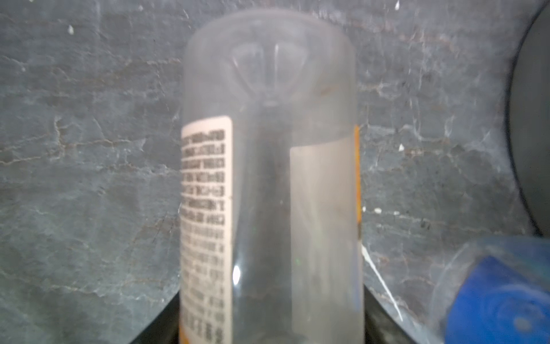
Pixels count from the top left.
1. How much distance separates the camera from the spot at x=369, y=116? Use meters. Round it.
Around 0.11 m.
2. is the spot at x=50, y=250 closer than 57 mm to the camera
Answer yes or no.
no
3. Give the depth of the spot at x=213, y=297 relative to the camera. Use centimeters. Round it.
The camera is 6 cm from the spot at x=213, y=297.
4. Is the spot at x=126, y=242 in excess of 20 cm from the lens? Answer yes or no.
no
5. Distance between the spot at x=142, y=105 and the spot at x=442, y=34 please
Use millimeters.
About 172 mm apart.
